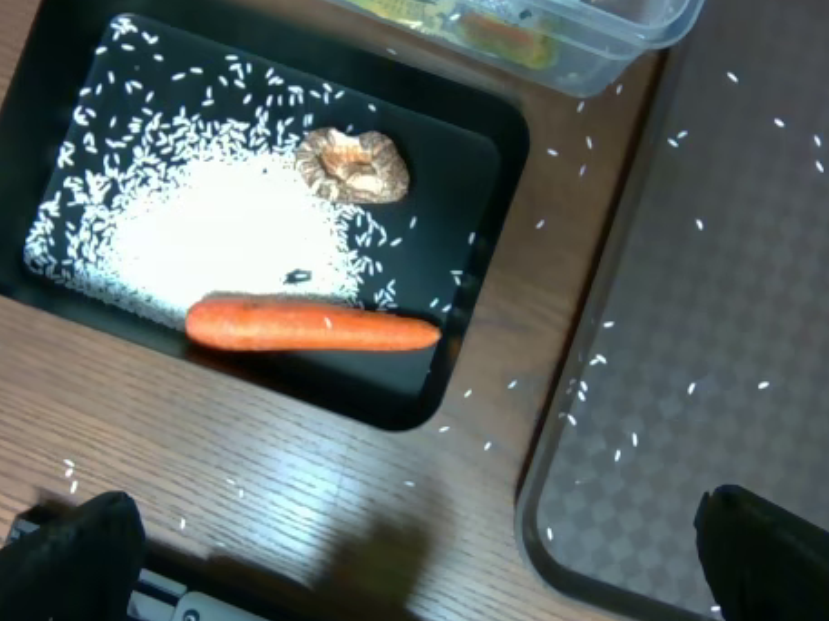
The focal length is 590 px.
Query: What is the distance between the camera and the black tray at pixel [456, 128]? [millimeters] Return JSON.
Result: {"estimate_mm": 349}
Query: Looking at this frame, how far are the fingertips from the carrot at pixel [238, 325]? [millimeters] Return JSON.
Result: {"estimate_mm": 245}
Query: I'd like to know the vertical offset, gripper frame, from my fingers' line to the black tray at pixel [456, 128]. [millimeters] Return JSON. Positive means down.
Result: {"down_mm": -16}
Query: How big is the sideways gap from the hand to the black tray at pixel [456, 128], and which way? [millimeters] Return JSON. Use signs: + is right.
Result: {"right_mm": 20}
